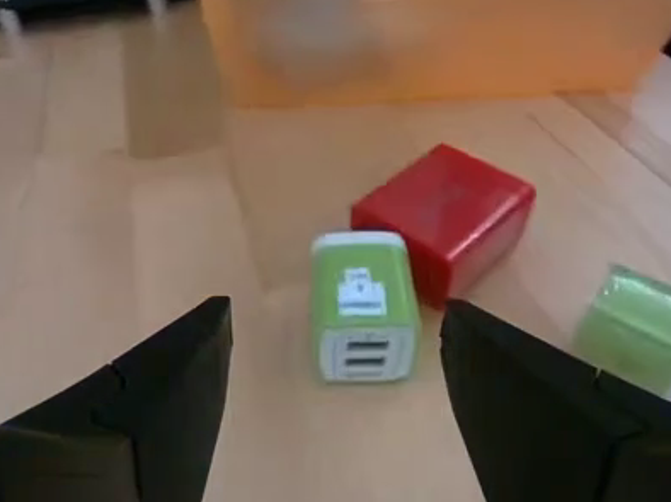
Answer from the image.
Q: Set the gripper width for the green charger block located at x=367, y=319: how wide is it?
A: 3.2 centimeters
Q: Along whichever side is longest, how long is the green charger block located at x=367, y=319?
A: 4.8 centimeters
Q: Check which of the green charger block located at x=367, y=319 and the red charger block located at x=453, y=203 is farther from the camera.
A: The red charger block
